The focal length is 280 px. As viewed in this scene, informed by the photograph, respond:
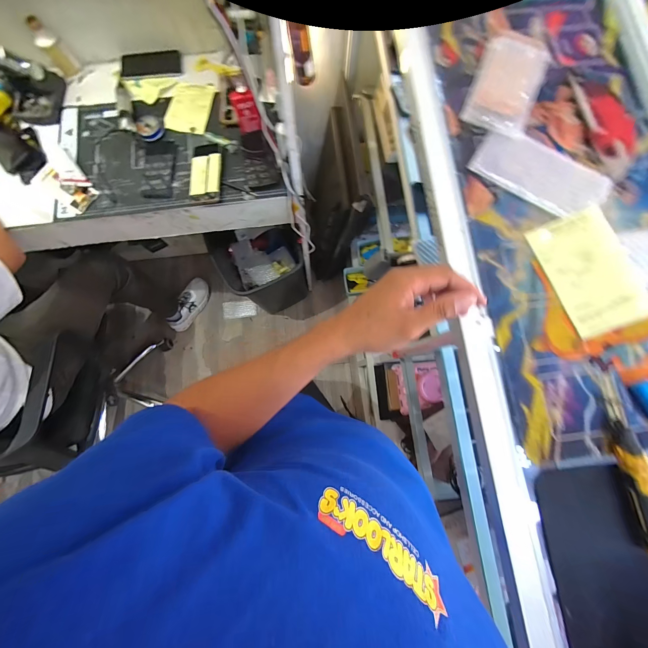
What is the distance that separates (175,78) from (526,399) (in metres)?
1.07

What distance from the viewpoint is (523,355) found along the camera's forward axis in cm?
35.3

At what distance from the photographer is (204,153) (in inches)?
27.58

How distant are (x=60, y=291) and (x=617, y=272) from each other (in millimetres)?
1255

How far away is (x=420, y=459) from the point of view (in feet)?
2.49

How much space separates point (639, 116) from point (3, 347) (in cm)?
139.3

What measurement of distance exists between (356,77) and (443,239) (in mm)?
808

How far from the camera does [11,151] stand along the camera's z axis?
2.314ft

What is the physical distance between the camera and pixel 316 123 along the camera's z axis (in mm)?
1026

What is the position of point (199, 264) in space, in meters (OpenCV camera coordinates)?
(-0.620, -0.296, 1.407)

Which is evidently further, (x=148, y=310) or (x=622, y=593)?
(x=148, y=310)

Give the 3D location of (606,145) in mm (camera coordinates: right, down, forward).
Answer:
(391, -247, 389)

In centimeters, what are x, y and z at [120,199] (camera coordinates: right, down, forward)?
(-50.4, -30.8, 69.9)

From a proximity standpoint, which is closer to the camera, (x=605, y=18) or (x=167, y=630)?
(x=167, y=630)

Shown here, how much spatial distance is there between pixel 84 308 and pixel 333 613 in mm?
1070

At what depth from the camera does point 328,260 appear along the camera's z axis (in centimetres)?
115.8

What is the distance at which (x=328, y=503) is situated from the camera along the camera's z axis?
17.4cm

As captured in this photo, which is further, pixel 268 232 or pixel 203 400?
pixel 268 232

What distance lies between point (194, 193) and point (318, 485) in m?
0.73

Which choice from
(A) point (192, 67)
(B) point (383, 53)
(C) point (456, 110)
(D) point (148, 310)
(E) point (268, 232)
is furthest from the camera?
(D) point (148, 310)

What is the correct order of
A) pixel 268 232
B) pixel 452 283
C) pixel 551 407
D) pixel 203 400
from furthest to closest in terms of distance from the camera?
pixel 268 232 → pixel 551 407 → pixel 203 400 → pixel 452 283

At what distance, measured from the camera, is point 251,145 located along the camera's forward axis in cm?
73.8

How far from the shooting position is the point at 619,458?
320 mm
